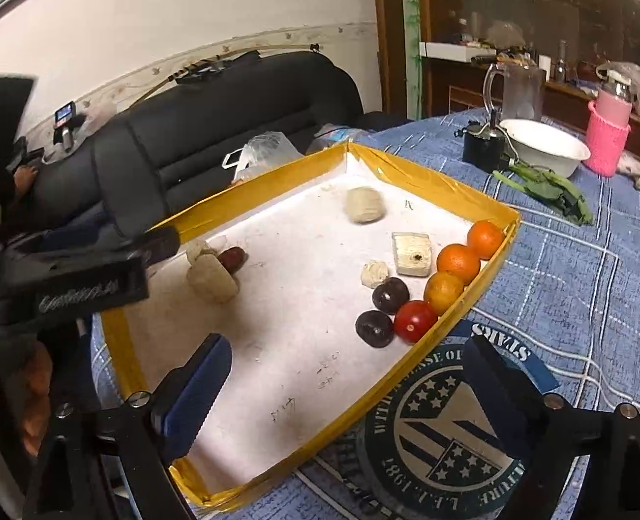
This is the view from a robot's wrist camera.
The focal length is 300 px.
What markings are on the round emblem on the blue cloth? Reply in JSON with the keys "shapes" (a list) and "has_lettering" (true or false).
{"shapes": ["stars", "stripes"], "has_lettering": true}
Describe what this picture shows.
A shallow tray with yellow edges holds small round fruits or vegetables and pale pieces on a blue patterned cloth, with black gripper parts in the foreground and a black sofa and kitchen items behind.
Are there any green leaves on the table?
Yes, a bunch of green leaves is lying on the table.
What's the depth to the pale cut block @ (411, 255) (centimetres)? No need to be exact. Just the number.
22
